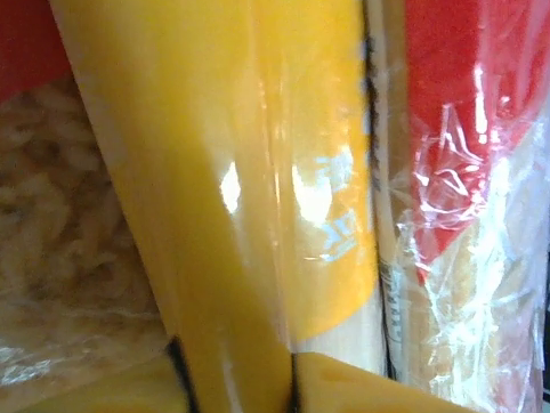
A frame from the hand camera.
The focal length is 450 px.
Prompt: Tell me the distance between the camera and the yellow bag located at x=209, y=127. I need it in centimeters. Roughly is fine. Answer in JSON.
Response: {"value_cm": 5}

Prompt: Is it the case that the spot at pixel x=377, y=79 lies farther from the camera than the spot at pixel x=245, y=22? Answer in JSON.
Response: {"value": true}

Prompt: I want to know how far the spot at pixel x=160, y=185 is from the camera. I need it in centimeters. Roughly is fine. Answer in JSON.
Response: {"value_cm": 6}

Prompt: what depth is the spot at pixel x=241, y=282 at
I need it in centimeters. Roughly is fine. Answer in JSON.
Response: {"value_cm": 6}

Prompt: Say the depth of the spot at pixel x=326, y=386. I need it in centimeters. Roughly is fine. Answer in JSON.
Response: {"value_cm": 7}

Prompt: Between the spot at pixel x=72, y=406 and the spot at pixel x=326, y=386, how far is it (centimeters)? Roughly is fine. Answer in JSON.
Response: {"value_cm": 4}

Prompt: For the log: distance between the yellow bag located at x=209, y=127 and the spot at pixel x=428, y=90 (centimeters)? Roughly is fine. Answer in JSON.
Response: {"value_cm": 4}

